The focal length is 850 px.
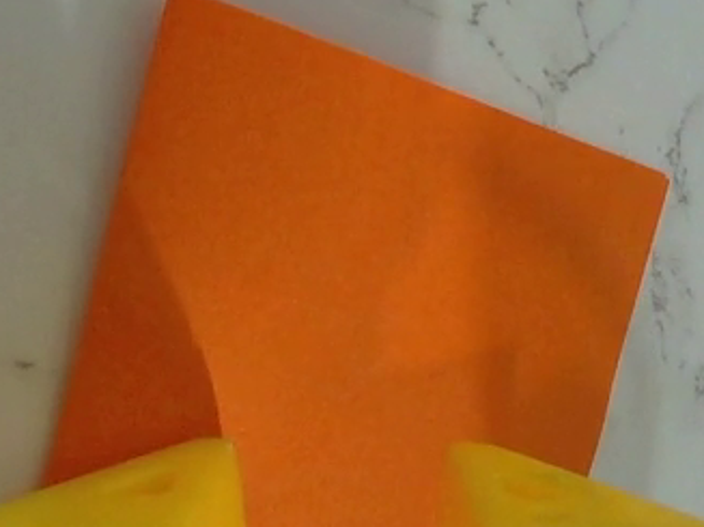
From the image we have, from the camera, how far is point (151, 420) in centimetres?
8.6

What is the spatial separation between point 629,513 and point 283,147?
0.05 metres

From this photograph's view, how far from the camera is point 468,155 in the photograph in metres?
0.11

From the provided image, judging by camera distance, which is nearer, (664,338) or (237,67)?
(237,67)

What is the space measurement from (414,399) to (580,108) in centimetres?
4.8

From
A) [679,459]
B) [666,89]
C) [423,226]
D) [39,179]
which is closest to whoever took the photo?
[39,179]

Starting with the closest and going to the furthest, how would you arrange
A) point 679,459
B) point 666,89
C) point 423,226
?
point 423,226, point 666,89, point 679,459

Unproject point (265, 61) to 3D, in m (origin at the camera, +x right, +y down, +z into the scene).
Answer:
(-0.009, -0.020, 0.083)

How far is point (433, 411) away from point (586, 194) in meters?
0.04

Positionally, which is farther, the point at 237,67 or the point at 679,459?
the point at 679,459

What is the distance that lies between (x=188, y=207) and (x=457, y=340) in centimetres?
4.6

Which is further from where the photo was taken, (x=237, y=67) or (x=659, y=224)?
(x=659, y=224)

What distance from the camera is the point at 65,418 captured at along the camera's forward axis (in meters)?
0.08

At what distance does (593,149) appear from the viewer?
12.3cm

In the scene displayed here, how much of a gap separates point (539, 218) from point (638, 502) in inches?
2.00

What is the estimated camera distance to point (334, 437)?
4.07 inches

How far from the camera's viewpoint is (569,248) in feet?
0.41

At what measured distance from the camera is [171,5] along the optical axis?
0.08 m

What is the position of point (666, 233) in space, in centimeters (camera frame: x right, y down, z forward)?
(5.4, -0.5, 14.6)

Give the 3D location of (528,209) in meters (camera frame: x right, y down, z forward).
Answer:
(0.024, -0.008, 0.117)

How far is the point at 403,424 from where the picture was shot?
0.11 m

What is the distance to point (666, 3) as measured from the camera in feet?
0.43
